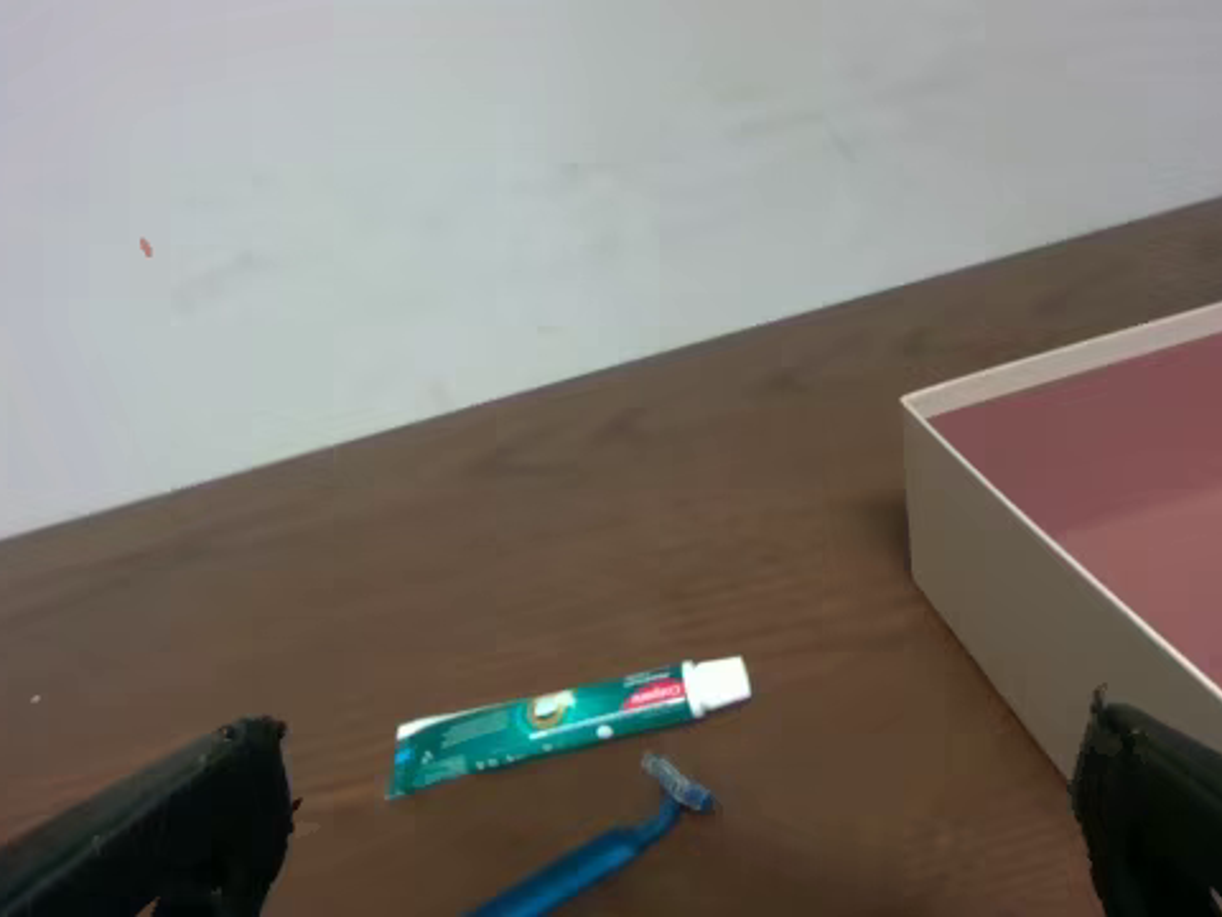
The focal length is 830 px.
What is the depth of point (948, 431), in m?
0.326
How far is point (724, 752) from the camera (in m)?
0.304
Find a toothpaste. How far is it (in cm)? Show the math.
Pixel: (464, 742)
Edge pixels: (395, 761), (745, 670)
Span in pixels = sqrt((745 - 395)^2 + (761 - 670)^2) = 362 px
Real span ≈ 14.3 cm
Distance from the camera = focal length * real span / span in pixels = 830 * 14.3 / 362 = 32.8 cm
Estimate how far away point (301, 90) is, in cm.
49.5
